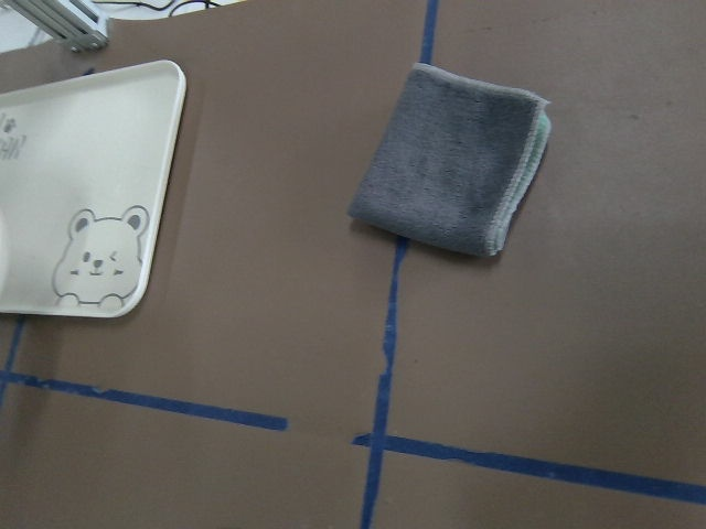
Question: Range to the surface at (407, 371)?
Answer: approx. 14 inches

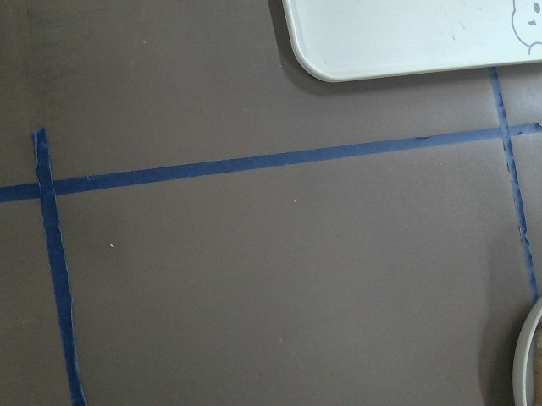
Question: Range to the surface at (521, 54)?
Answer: approx. 16 inches

